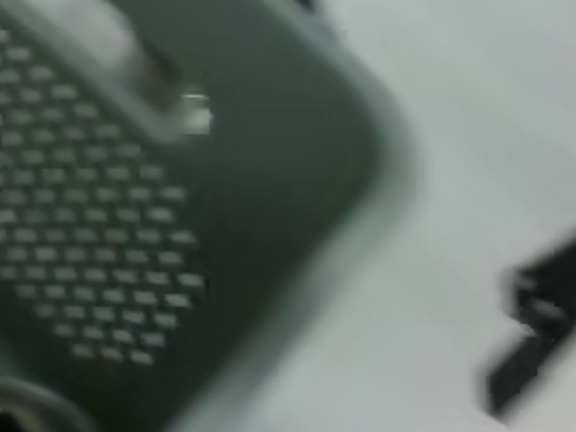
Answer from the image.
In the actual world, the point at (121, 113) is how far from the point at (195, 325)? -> 7.1 cm
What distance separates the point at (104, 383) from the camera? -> 45.2 cm
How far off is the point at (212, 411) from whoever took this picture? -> 30.1 cm
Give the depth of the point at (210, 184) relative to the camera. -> 39.4 cm
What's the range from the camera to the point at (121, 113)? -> 40.4 cm
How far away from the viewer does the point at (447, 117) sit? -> 69.6 cm
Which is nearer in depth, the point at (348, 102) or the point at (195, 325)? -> the point at (348, 102)
